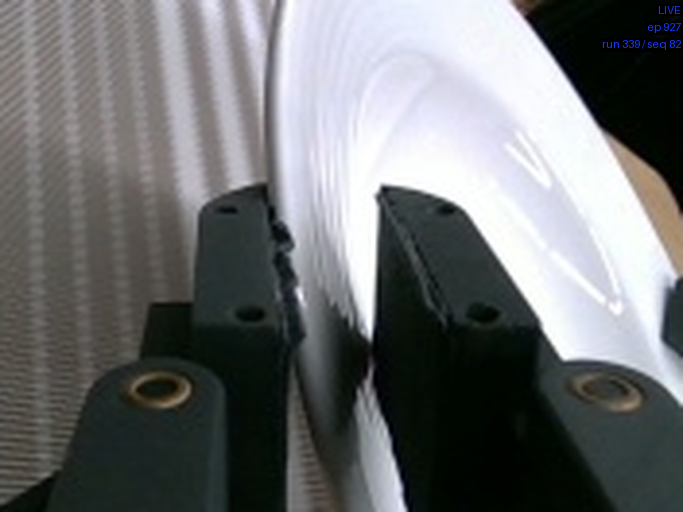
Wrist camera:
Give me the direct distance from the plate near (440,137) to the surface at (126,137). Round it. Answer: 9 centimetres
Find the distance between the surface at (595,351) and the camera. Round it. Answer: 23 centimetres
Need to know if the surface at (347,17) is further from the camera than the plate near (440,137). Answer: no
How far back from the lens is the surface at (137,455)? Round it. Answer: 6 centimetres
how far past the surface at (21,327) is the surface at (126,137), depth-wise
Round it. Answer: 5 centimetres
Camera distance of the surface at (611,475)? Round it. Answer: 6 centimetres
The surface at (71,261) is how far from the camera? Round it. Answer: 20 centimetres
